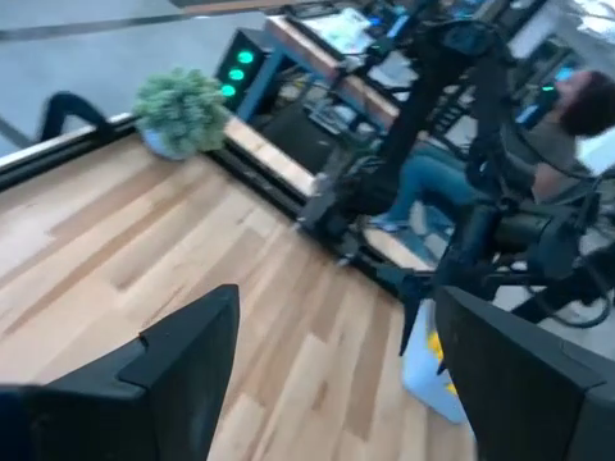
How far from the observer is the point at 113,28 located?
2.57 metres

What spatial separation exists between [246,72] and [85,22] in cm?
112.3

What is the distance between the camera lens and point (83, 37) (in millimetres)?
2331

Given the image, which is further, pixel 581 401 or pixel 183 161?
pixel 183 161

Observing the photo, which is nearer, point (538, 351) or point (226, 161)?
point (538, 351)

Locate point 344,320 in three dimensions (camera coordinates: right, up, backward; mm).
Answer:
(58, -144, -663)

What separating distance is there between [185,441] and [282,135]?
2378 mm

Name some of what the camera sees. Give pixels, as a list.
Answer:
- person (561,115)

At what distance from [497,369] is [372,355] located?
590mm

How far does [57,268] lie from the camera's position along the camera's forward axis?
0.46 m

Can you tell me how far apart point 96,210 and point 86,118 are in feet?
0.51

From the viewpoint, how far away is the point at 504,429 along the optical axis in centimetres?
7.9

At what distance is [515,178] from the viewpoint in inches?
22.67

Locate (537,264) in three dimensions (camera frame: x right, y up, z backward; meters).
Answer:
(0.275, -0.041, -0.493)

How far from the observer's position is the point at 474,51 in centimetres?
60.6

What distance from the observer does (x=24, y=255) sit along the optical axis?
1.470 ft

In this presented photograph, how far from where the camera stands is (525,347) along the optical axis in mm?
73

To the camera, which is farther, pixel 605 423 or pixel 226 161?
pixel 226 161
